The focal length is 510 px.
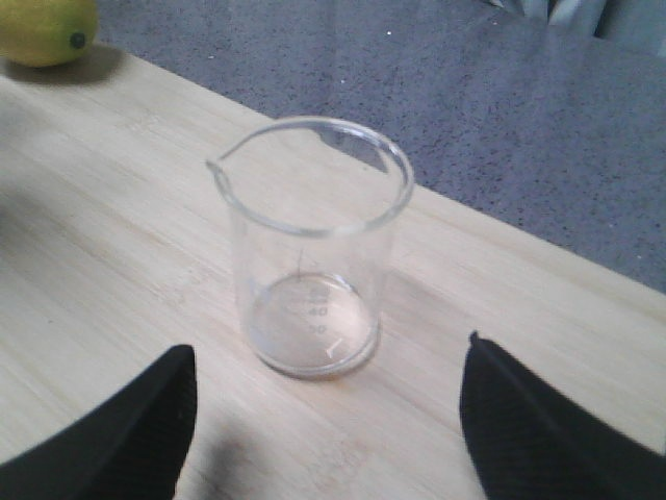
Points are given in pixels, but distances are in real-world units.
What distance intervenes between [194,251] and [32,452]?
120 millimetres

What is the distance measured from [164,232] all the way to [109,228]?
21 millimetres

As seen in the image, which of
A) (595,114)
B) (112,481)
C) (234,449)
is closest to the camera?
(112,481)

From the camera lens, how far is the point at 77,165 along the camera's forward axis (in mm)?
225

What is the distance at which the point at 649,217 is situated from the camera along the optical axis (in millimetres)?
255

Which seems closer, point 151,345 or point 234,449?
point 234,449

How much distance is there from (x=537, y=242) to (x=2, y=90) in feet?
0.89

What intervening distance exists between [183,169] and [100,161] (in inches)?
1.43

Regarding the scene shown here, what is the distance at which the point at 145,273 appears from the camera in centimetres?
18.0

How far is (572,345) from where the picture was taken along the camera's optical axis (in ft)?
0.55

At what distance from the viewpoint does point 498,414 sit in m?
0.09

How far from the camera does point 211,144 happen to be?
9.63 inches

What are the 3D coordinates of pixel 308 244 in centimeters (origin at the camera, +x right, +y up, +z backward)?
(-0.7, -0.1, -12.6)

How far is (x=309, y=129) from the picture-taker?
0.504 ft

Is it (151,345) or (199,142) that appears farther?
(199,142)

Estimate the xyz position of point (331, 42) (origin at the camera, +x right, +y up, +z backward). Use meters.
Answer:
(-0.004, 0.152, -0.396)

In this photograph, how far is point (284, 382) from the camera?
151mm

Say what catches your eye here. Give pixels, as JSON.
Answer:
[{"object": "beaker", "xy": [309, 245]}]
